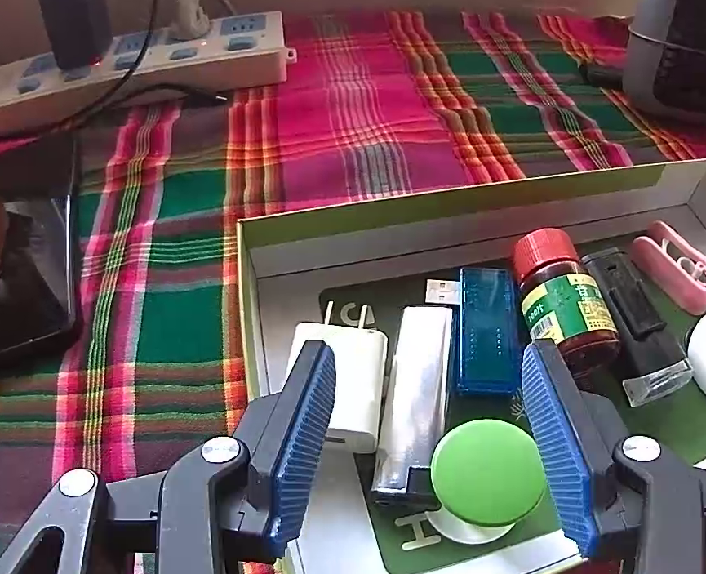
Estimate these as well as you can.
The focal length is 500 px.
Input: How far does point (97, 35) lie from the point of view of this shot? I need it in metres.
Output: roughly 0.295 metres
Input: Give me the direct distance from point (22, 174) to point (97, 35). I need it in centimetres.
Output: roughly 11.9 centimetres
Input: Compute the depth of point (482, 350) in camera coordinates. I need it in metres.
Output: roughly 0.176 metres
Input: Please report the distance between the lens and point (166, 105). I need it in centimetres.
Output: roughly 30.4 centimetres
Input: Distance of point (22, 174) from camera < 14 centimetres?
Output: no
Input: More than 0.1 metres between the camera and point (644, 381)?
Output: yes
